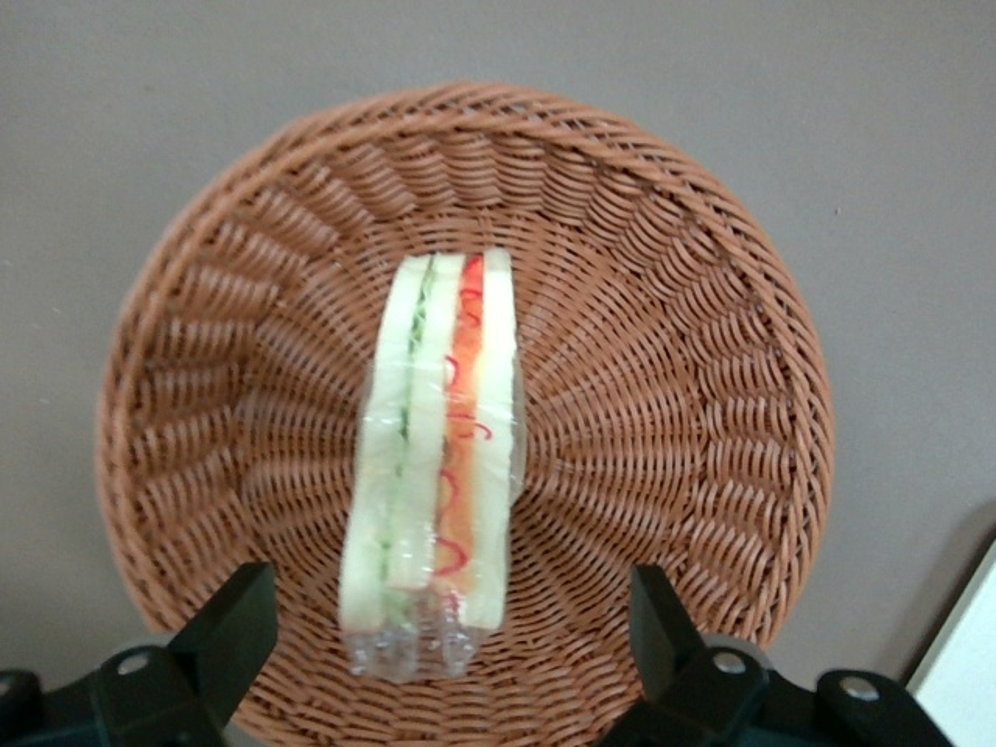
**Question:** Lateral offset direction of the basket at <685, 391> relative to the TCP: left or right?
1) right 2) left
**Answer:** 1) right

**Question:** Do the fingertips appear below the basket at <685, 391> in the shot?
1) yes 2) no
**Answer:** 1) yes

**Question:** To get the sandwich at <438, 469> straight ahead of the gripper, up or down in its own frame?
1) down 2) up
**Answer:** 2) up

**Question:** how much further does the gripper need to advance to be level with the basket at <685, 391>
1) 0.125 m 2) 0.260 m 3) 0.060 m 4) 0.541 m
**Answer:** 1) 0.125 m

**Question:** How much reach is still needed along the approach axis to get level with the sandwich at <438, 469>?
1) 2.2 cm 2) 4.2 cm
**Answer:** 1) 2.2 cm

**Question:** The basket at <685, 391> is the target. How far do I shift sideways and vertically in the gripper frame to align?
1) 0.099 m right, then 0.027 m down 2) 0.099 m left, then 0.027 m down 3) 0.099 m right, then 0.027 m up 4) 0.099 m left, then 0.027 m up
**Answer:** 3) 0.099 m right, then 0.027 m up

